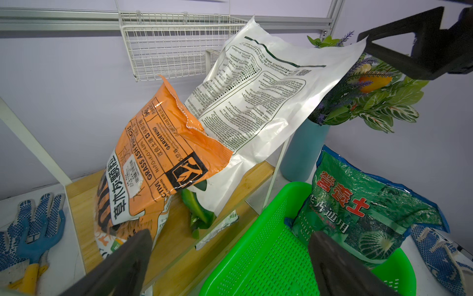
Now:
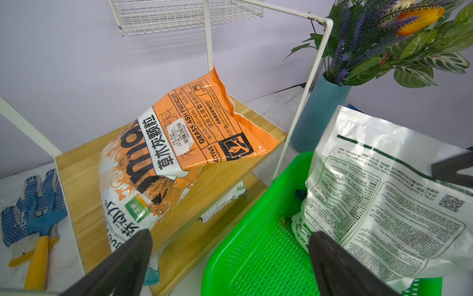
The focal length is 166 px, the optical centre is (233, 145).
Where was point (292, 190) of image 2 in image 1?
[282, 217]
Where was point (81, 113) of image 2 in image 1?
[84, 140]
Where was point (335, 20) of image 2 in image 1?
hidden
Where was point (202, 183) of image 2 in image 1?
hidden
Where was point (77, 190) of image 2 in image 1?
[85, 218]
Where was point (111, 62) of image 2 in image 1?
[119, 96]
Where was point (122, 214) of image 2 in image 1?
hidden
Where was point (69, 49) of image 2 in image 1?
[83, 85]
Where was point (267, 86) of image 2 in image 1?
hidden
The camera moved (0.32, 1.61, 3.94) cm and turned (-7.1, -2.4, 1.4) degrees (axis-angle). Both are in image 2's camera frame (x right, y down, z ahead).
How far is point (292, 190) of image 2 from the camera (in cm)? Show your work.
Match in image 1: (282, 217)
Lens distortion: small
Corrected for the turn = (282, 217) rotated by (7.1, 2.4, -1.4) degrees = (289, 193)
Disparity in x = 289 - 292 = -3 px, too small to triangulate
Depth ~ 41.0 cm
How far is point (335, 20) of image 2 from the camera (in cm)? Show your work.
Match in image 1: hidden, so can't triangulate
Depth ~ 32.0 cm
